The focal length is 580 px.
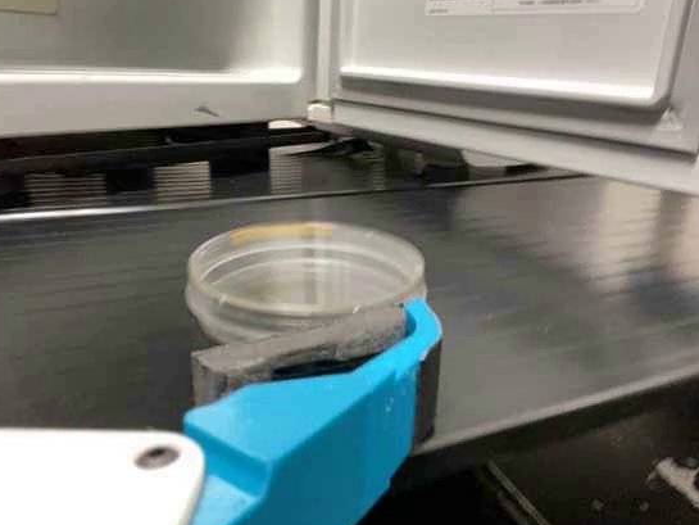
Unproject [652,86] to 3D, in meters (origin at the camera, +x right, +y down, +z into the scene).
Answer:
(0.154, -0.090, 0.294)

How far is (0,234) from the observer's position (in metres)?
0.304

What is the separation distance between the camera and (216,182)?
43.8 centimetres

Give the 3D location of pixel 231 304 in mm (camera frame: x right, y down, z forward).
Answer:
(-39, 14, 193)

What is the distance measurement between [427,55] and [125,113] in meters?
0.219

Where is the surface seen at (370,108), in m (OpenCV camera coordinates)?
(0.017, -0.129, 0.481)

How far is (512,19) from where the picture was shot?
1.172ft

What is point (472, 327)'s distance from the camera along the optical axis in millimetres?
226

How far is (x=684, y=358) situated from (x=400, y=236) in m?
0.161

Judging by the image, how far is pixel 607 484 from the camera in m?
0.346

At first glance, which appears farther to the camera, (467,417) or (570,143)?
(570,143)

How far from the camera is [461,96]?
0.399 m

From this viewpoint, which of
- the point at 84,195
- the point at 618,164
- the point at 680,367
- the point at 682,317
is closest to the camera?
the point at 680,367

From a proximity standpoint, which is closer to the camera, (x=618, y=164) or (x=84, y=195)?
(x=618, y=164)

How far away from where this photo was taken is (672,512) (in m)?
0.327

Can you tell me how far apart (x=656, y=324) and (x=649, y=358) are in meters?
0.034

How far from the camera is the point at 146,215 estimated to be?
34.8cm

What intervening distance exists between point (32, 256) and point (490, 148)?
280 millimetres

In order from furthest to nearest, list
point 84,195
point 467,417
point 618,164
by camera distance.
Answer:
point 84,195
point 618,164
point 467,417

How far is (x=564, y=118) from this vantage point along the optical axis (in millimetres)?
337

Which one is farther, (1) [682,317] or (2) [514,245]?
(2) [514,245]

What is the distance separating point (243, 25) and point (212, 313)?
43.0 centimetres

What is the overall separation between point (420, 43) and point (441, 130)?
67 mm
